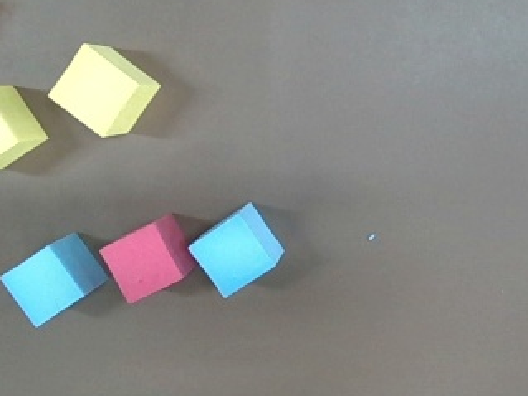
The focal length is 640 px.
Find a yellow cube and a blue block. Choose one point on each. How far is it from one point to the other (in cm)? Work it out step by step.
Yellow cube: pixel (101, 90), depth ≈ 57.6 cm
Blue block: pixel (62, 274), depth ≈ 60.4 cm
Offset across the image ≈ 17.7 cm
Depth offset = 60.4 - 57.6 = 2.8 cm
Straight-line distance = √(offset across the image² + depth offset²) = √(17.7² + 2.8²) = 17.9 cm
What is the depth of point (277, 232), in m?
0.652
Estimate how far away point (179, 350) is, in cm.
67.5
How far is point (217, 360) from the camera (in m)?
0.675
